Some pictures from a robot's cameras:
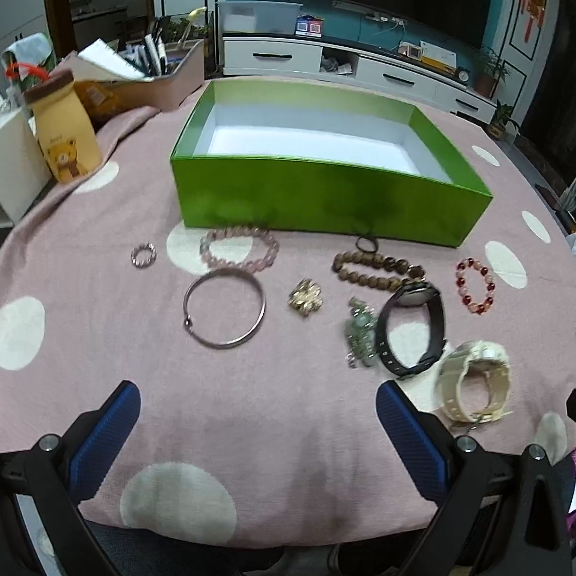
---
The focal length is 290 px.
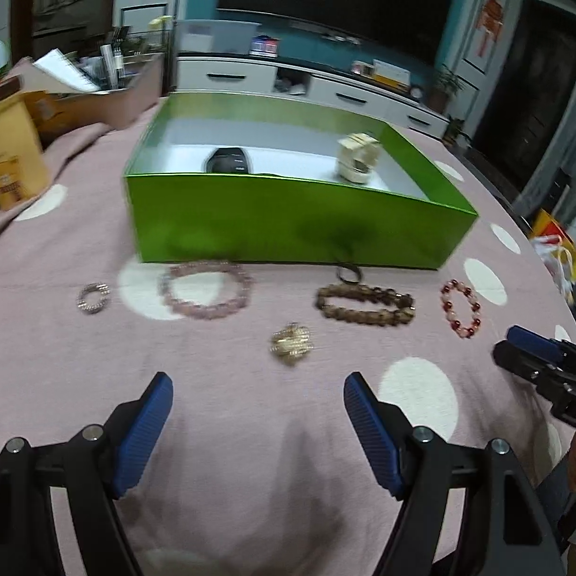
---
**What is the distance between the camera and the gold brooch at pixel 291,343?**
16.7 centimeters

